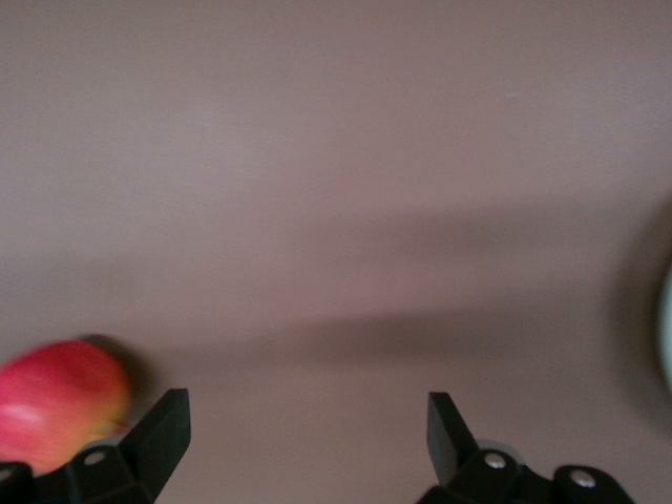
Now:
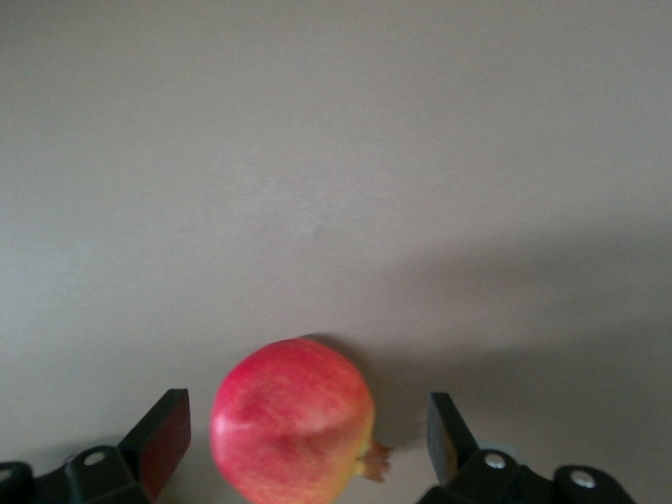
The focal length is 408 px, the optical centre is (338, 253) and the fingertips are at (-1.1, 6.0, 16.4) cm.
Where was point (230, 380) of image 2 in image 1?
[4, 376]
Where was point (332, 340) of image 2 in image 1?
[108, 340]
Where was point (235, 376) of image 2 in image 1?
[7, 373]
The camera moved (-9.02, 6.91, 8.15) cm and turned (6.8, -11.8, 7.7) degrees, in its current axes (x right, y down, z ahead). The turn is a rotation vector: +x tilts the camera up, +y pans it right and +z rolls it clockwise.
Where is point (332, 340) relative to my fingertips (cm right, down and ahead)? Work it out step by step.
Same point in image 1: (108, 340)
Lens distortion: small
With the camera's turn undone = (108, 340) rotated by (-6.8, 11.8, -7.7) degrees = (218, 406)
Shift in x = 218 - 332 = -114 px
Pixels from centre = 218 - 338 = -120 px
Depth = (focal length * move right - pixels from centre * move ahead) / shift = (408 * (-9.02) - (-120) * 8.15) / (-114) = (-3680.16 - (-978)) / (-114) = -2702.16 / (-114) = 23.7 cm
Right of the camera = (x - centre x) * depth / focal length = (332 - 338) * 23.7 / 408 = -0.3 cm
Down from the camera = (y - centre y) * depth / focal length = (340 - 253) * 23.7 / 408 = 5.1 cm
Offset = (right, down, depth) - fingertips = (-0.3, 5.1, 23.7) - (-1.1, 6.0, 16.4) = (0.8, -0.9, 7.3) cm
Between the fingers? no
